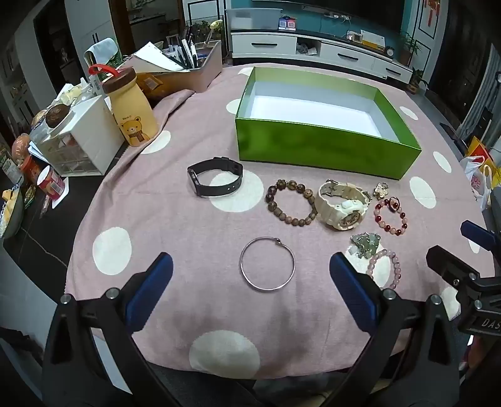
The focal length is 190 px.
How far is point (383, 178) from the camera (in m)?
0.258
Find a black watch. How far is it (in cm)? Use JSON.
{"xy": [218, 163], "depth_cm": 26.1}
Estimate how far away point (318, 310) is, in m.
0.167
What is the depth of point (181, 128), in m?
0.328
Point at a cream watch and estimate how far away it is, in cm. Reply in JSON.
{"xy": [345, 215], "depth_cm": 18.9}
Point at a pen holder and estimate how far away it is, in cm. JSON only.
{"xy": [157, 86], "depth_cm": 34.3}
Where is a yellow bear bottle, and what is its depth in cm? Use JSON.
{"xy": [133, 113], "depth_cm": 25.8}
